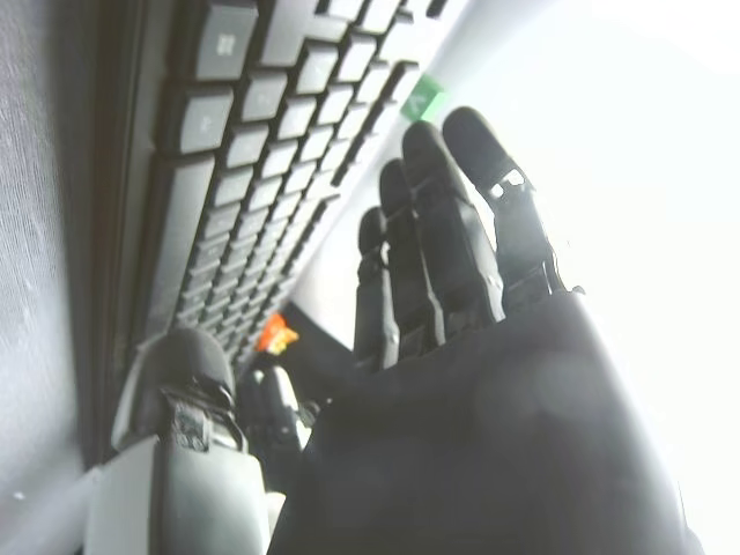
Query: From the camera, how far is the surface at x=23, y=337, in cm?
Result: 14.6 cm or so.
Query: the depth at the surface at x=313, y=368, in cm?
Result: It's 62.0 cm away.
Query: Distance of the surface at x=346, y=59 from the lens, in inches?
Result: Somewhere near 5.5 in.
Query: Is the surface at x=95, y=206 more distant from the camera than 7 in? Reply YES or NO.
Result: NO
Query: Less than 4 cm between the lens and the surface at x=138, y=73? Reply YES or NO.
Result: NO
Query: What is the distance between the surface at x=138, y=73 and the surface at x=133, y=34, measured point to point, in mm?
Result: Looks like 9 mm.
